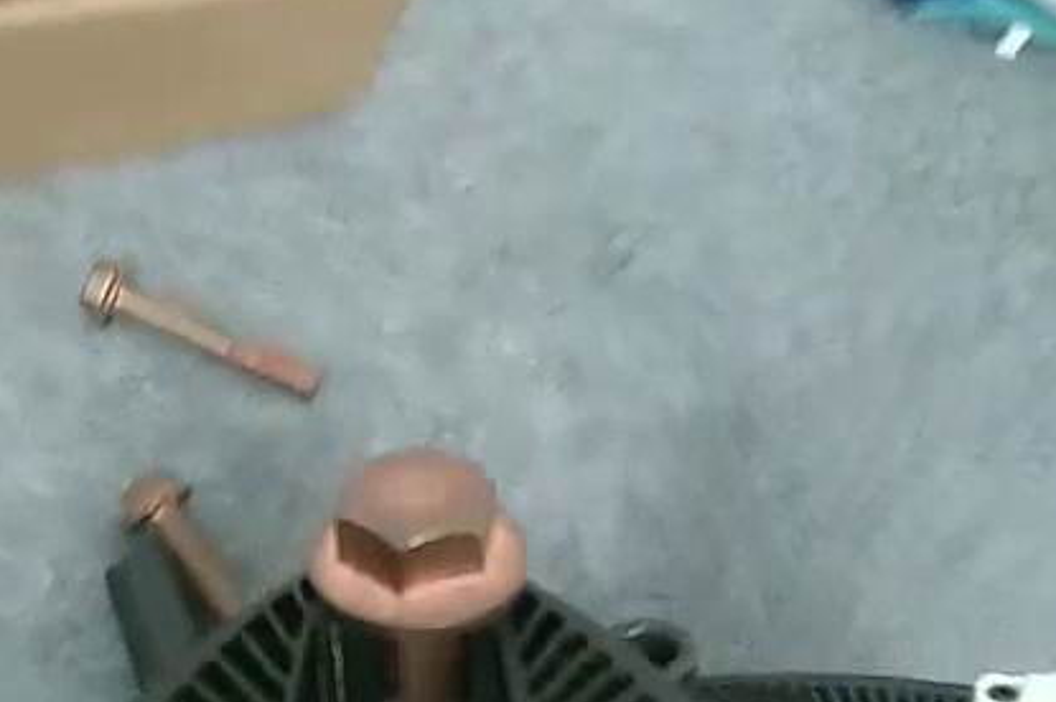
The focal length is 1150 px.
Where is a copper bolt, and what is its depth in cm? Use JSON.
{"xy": [110, 296], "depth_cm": 33.3}
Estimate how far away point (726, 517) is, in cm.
40.0
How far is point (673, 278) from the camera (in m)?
0.447
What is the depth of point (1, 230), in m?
0.346
